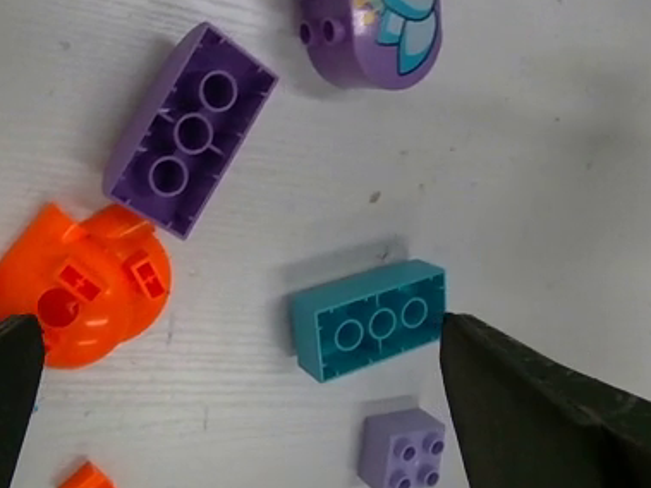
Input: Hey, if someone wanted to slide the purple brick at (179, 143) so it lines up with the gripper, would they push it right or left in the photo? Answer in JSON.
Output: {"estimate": "right"}
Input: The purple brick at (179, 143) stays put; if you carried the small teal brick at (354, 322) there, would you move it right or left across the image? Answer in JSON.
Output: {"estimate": "left"}
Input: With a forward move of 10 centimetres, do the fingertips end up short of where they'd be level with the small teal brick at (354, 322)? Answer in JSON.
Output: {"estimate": false}
